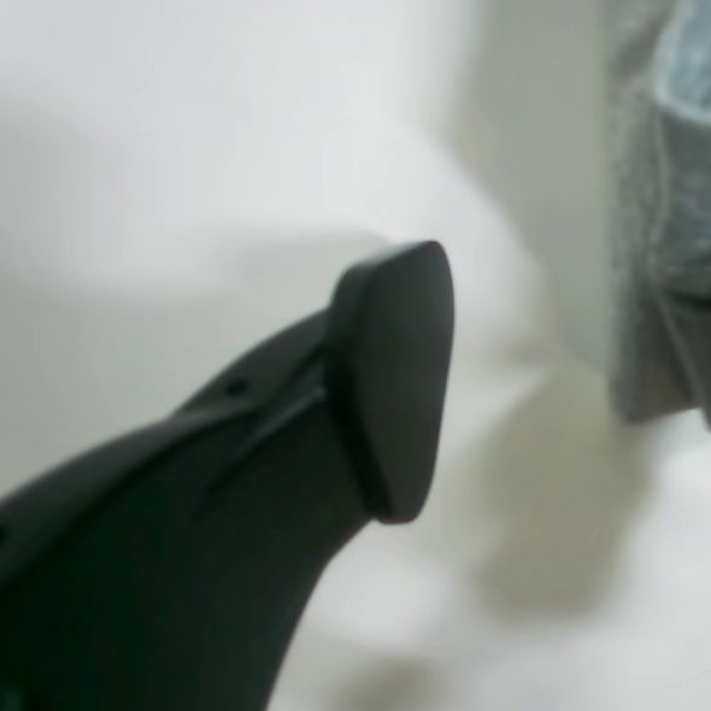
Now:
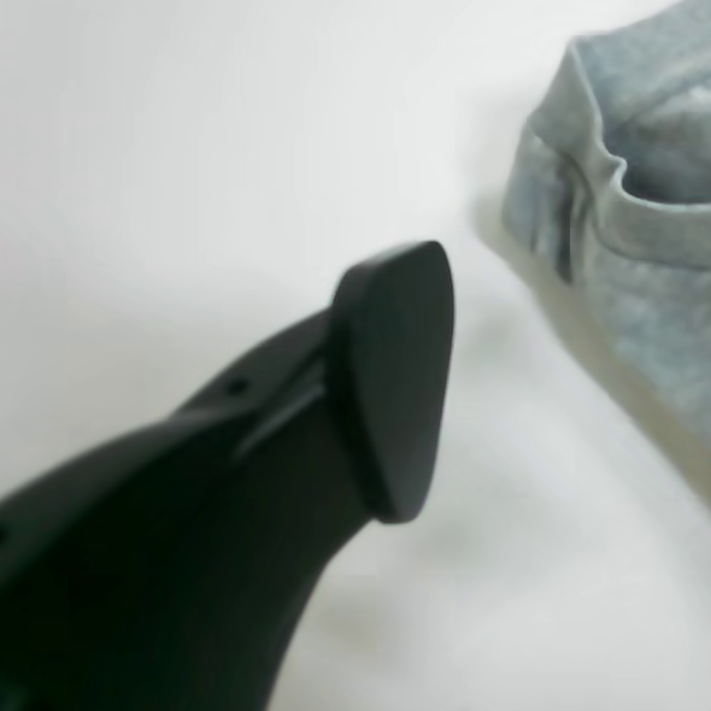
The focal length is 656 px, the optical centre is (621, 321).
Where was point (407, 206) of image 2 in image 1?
[137, 155]
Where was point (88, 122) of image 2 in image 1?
out of view
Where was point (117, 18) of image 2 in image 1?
out of view
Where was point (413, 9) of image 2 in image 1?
out of view
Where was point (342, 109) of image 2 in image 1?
out of view
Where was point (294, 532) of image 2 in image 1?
on the gripper
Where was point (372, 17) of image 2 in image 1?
out of view
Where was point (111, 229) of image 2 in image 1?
out of view
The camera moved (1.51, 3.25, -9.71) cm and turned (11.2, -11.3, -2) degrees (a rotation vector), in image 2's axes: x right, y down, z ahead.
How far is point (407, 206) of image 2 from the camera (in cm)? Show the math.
Same point in image 1: (137, 155)
Lens distortion: small
Without the rotation = (137, 155) rotated by (-11.2, 11.3, 2) degrees = (327, 285)
Shift in x = 327 - 407 = -80 px
Pixels from centre = 327 - 621 = -294 px
Depth = (focal length × move right - pixels from centre × move ahead) / shift = (656 × 1.51 - (-294) × (-9.71)) / (-80) = (990.56 - 2854.74) / (-80) = -1864.18 / (-80) = 23.3 cm
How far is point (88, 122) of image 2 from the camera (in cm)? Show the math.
Same point in image 1: out of view, so can't triangulate
Estimated depth ≈ 25.2 cm
